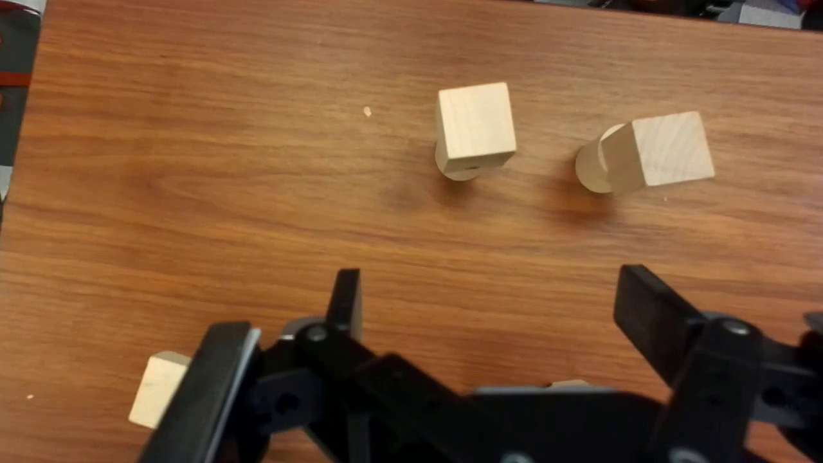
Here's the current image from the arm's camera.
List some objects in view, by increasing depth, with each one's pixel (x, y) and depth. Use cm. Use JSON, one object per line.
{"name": "wooden cube", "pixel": [637, 154], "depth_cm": 20.0}
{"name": "wooden cube", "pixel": [474, 124], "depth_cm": 20.1}
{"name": "wooden cube", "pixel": [164, 372], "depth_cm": 20.9}
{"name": "wooden cylinder", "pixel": [441, 159], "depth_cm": 22.8}
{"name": "wooden cylinder", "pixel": [591, 168], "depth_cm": 24.2}

